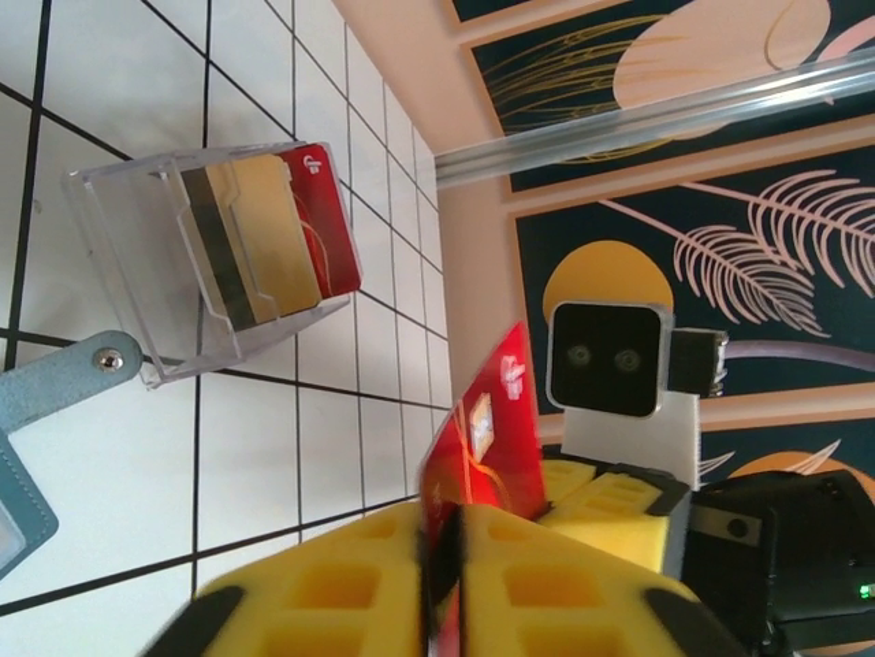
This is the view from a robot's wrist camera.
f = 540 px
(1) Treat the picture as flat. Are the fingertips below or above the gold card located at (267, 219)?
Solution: below
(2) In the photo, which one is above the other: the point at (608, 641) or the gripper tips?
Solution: the gripper tips
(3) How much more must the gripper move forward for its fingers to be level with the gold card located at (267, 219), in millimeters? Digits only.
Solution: 219
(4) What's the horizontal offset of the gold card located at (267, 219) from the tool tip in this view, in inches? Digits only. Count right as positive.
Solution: -3.7
